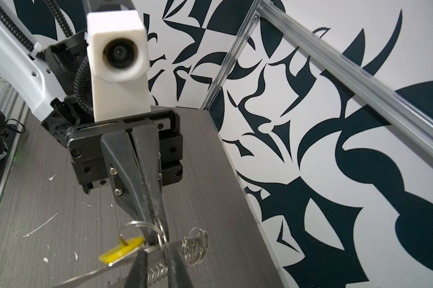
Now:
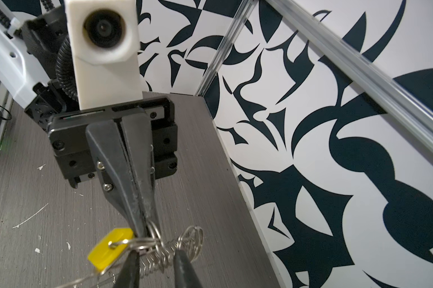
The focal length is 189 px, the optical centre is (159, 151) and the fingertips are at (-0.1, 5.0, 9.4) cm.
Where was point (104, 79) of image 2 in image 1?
[118, 95]
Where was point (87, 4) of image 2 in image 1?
[107, 35]
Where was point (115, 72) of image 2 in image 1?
[128, 89]
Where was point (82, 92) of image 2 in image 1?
[98, 106]
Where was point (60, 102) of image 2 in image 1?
[75, 116]
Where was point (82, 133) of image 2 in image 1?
[97, 141]
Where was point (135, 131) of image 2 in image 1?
[144, 140]
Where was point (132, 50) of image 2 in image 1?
[143, 70]
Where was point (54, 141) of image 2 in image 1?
[73, 149]
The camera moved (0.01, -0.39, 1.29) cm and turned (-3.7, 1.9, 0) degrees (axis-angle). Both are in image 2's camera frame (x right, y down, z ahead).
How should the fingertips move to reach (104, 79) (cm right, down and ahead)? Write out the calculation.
Same point in image 1: (118, 95)
Lens distortion: small
Corrected for the turn = (118, 95) rotated by (3.7, -1.9, 0) degrees = (110, 81)
Parallax in x = 110 - 104 = 6 px, too small to triangulate
Depth ~ 13.3 cm
Right of the camera ~ -3.8 cm
Down from the camera ~ -4.7 cm
From the fingertips = (right, down, depth) - fingertips = (-3.8, -4.7, 13.3) - (-0.1, 5.0, 9.4) = (-3.7, -9.7, 3.9) cm
Is that point where the fingertips would close? no
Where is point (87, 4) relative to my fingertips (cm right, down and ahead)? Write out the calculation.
Same point in image 1: (107, 35)
Lens distortion: small
Corrected for the turn = (107, 35) rotated by (3.7, -1.9, 0) degrees = (98, 16)
Parallax in y = 16 - 4 = 12 px
Pixels from centre = 16 - 151 = -135 px
Depth = (focal length * move down - pixels from centre * move ahead) / parallax = (189 * (-0.39) - (-135) * 1.29) / 12 = (-73.71 - (-174.15)) / 12 = 100.44 / 12 = 8.4 cm
Right of the camera ~ -3.2 cm
Down from the camera ~ -6.2 cm
From the fingertips = (right, down, depth) - fingertips = (-3.2, -6.2, 8.4) - (-0.1, 5.0, 9.4) = (-3.1, -11.2, -1.0) cm
Is that point where the fingertips would close? no
